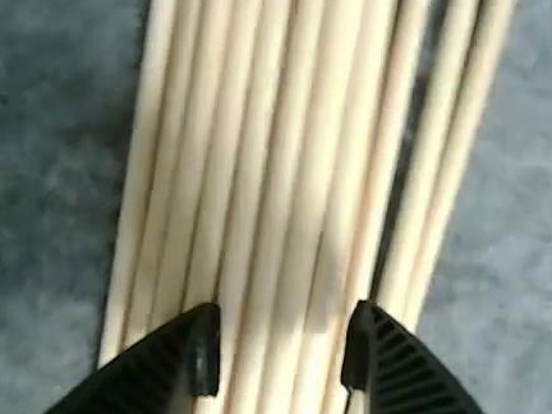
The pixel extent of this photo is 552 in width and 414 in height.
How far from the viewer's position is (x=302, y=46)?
0.433ft

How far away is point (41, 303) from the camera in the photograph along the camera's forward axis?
13.1 centimetres

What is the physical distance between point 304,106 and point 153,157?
37mm

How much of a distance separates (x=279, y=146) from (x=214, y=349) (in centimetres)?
4.8

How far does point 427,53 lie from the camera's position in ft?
0.451

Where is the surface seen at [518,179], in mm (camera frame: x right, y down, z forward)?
(59, -7, 142)

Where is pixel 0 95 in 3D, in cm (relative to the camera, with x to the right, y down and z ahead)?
(-6.1, -2.5, 12.6)

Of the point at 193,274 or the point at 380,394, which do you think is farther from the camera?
the point at 193,274

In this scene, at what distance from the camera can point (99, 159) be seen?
129 mm

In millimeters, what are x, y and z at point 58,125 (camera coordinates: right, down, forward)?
(-49, -18, 128)

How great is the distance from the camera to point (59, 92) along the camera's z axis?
127 millimetres

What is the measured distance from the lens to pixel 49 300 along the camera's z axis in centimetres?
13.1

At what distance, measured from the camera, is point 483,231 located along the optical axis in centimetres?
14.3

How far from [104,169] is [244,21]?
1.81 inches

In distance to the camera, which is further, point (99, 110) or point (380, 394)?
point (99, 110)

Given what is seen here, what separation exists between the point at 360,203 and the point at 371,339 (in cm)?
3.7

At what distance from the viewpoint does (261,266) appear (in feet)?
0.444

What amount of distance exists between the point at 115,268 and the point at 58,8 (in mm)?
59

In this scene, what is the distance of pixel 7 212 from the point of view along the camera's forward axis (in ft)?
0.420

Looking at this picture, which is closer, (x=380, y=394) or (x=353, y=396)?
(x=380, y=394)

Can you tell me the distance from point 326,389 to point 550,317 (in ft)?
0.194
